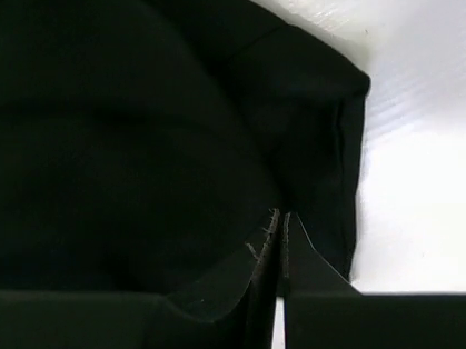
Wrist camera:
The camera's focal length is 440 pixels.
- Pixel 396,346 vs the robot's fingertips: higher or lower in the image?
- lower
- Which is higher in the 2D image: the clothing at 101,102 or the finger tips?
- the clothing at 101,102
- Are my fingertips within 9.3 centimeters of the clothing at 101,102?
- no
